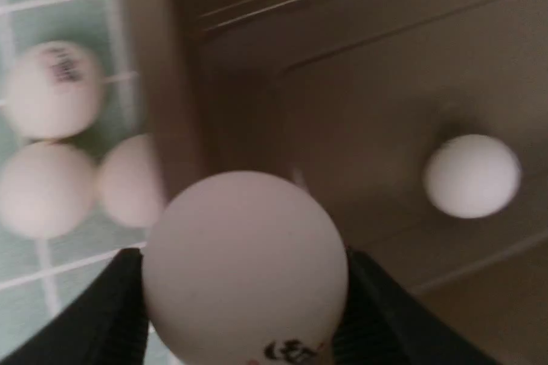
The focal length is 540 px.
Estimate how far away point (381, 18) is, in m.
0.27
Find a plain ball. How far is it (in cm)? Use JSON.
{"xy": [46, 176], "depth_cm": 22.3}
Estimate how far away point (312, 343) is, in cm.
9.3
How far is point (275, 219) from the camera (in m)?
0.10
